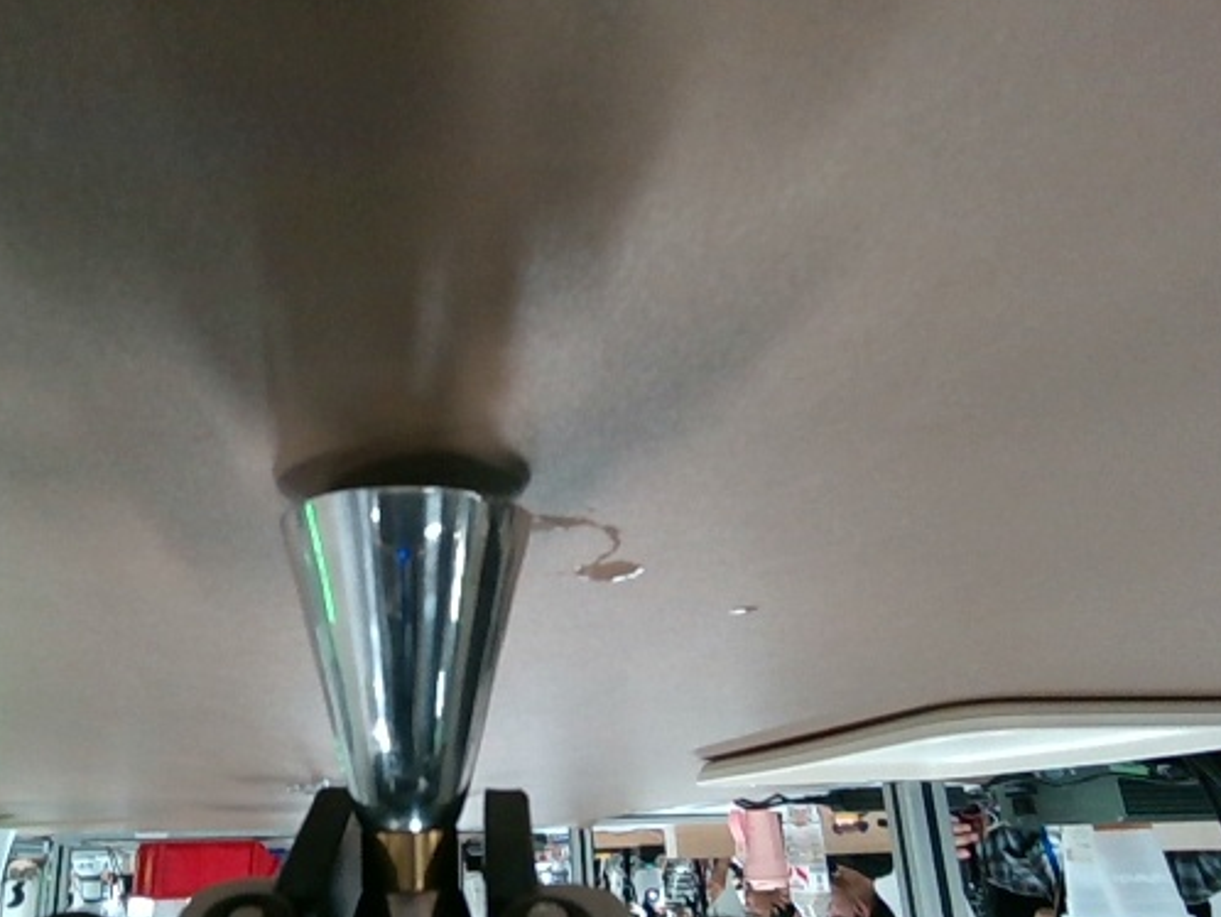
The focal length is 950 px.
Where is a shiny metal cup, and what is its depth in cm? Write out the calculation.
Pixel: (408, 570)
Opposite edges: (407, 489), (407, 829)
Apparent span = 829 − 489 = 340 px
Actual span ≈ 4.9 cm
Depth = focal length × actual span / apparent span = 950 × 4.9 / 340 = 13.7 cm
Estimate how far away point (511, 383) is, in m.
0.125
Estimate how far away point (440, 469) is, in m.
0.152
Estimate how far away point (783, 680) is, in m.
0.353
